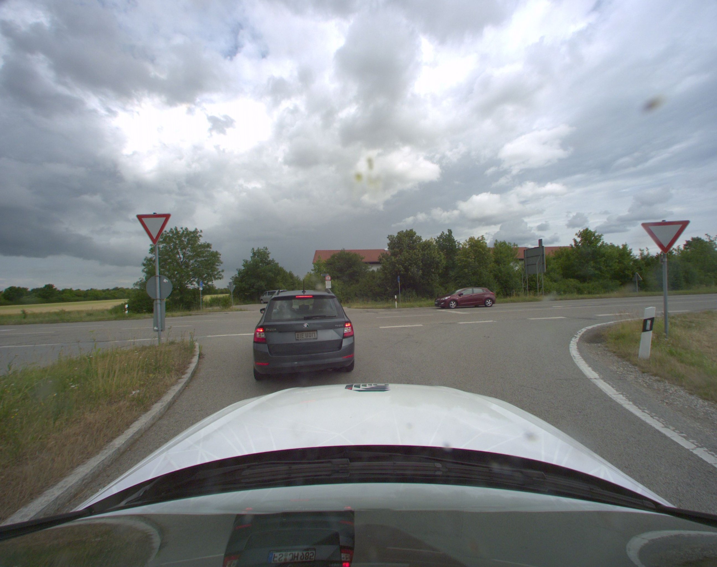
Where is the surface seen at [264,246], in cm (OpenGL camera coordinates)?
(-1692, 594, -4596)

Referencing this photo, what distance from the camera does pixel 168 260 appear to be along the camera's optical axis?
2707cm

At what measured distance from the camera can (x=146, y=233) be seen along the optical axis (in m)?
6.43

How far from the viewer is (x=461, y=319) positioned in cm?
1107

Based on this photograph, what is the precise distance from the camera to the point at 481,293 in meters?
18.6

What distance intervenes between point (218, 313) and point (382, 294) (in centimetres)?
1775

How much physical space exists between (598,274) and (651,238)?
35479 millimetres

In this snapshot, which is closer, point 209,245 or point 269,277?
point 209,245

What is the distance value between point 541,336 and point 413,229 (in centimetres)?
2577

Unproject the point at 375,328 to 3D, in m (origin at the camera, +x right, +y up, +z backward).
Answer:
(0.41, -1.63, -9.51)

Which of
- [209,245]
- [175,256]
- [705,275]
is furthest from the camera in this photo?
[705,275]

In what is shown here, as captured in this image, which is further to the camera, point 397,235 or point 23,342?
point 397,235

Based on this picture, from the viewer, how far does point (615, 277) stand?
35.4 meters

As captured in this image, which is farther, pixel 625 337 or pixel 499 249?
pixel 499 249

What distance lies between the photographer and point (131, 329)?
12.0 meters

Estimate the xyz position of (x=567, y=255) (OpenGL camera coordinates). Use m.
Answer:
(26.58, 3.39, -34.99)

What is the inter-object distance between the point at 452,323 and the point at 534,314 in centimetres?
487

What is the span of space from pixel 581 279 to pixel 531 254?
1626cm

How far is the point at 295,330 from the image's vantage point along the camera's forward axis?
12.6 ft

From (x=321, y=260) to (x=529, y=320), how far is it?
33.6 meters

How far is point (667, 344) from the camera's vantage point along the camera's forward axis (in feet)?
17.2

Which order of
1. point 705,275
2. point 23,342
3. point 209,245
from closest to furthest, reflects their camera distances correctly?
point 23,342 < point 209,245 < point 705,275

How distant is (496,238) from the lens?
39.6 m
